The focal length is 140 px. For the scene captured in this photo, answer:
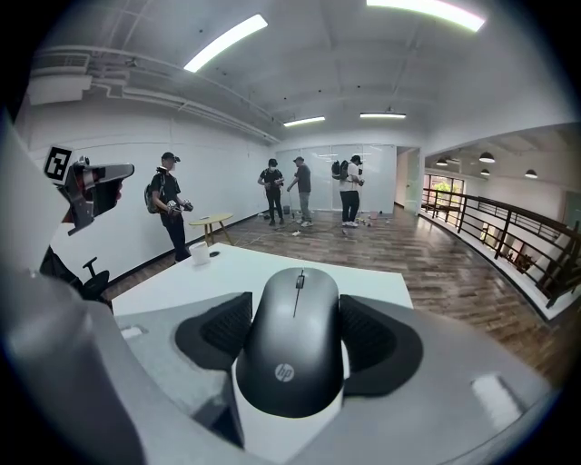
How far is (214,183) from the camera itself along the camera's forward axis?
8.876ft

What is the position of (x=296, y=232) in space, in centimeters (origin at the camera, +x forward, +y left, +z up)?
(274.4, -0.3, -3.2)

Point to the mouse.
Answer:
(295, 341)

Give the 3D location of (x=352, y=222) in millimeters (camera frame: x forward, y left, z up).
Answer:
(2923, -1256, 167)

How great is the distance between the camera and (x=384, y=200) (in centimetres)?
371.9

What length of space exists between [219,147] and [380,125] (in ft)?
14.424

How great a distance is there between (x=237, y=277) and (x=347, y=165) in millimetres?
2884

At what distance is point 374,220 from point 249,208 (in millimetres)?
3479

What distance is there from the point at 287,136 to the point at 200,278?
4918 millimetres

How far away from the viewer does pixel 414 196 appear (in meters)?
3.530

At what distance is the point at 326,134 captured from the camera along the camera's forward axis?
365.6cm

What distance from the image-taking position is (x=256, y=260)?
1.746 feet

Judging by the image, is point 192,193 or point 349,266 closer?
point 349,266

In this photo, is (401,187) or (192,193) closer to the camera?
(192,193)

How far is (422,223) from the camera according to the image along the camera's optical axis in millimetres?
2749

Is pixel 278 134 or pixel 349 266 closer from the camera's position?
pixel 349 266

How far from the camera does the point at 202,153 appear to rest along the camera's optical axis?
2302 mm

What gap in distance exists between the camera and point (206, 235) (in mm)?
1494
